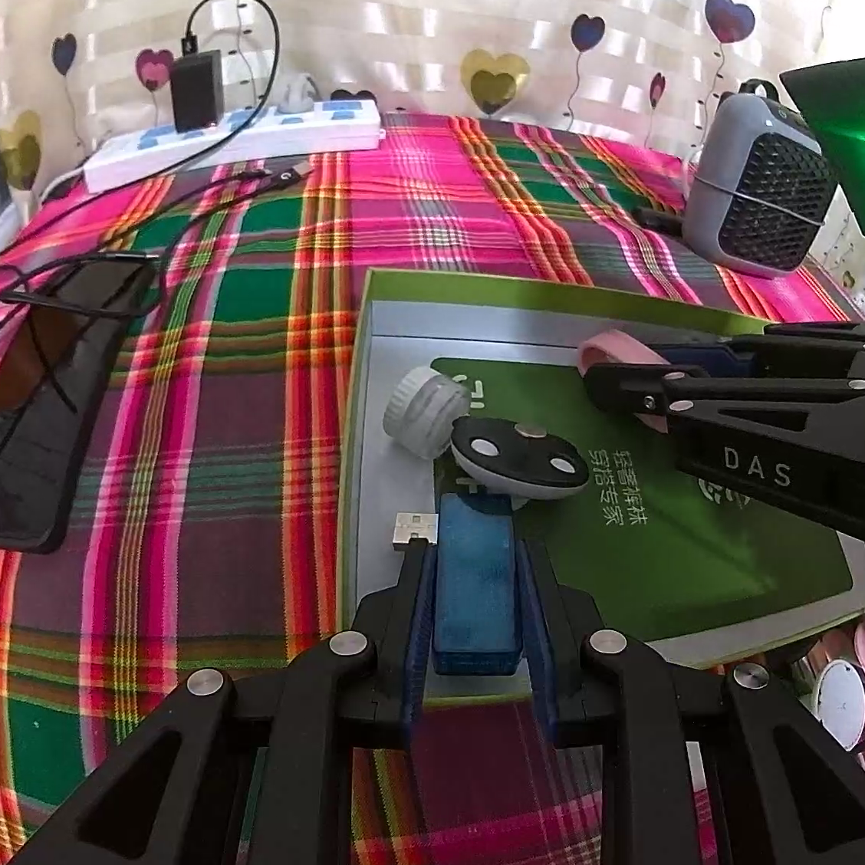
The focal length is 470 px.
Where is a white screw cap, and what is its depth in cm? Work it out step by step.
Position in the image: (422, 412)
Opposite edges: (402, 448), (446, 374)
Size in pixels = √((446 − 402)² + (448 − 374)²) = 86 px
Real size ≈ 2.8 cm
Distance = focal length × real size ÷ size in pixels = 470 × 2.8 ÷ 86 = 15.3 cm
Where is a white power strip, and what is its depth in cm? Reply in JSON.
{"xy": [235, 143], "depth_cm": 28.2}
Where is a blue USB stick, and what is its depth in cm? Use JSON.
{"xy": [476, 584], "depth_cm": 12.1}
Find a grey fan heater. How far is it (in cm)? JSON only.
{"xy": [760, 205], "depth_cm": 24.7}
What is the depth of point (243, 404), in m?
0.165
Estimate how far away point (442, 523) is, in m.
0.135
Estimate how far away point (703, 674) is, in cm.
6.8
